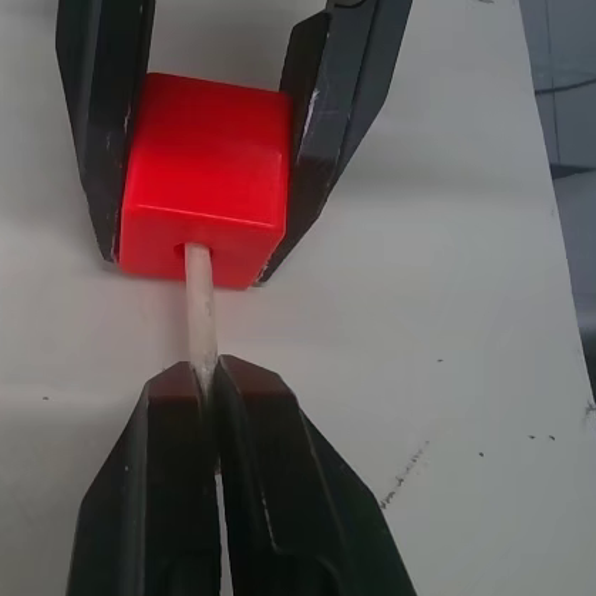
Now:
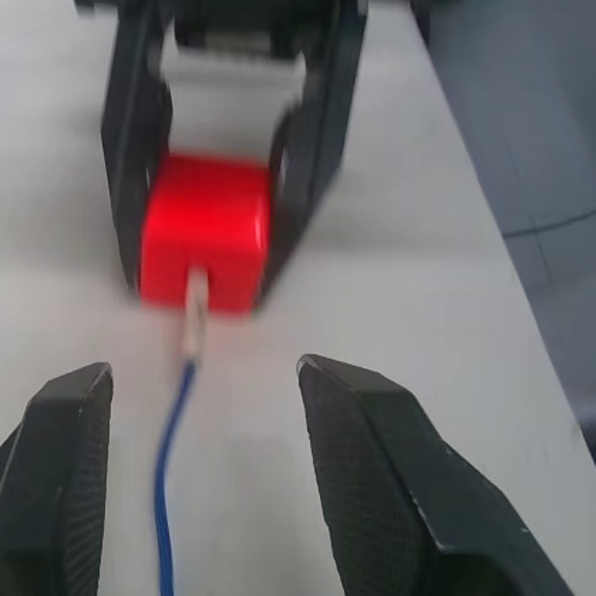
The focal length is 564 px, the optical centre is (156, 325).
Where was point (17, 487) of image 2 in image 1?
on the gripper
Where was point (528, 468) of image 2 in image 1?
[530, 455]
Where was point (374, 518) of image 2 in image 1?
on the gripper
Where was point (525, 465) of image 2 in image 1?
[527, 451]
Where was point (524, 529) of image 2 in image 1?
on the gripper
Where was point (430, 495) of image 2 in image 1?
on the gripper
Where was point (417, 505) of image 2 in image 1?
on the gripper
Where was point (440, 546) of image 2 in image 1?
on the gripper
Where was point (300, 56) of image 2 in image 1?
out of view
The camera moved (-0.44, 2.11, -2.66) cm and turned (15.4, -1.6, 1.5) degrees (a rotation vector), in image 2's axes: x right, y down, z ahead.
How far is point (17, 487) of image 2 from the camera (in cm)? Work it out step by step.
Match in image 1: it moves with the camera, so can't triangulate
Depth by eye: about 6.4 cm
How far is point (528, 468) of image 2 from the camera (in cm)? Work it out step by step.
Match in image 1: (530, 455)
Lens distortion: too large to triangulate
Depth by eye: about 12.9 cm
